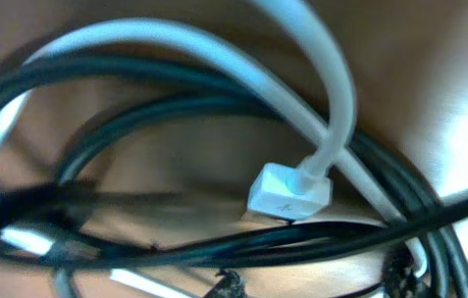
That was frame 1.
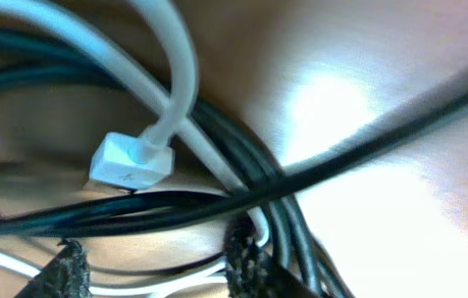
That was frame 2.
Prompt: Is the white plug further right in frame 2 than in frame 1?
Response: No.

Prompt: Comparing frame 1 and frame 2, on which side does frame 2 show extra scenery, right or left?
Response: Right.

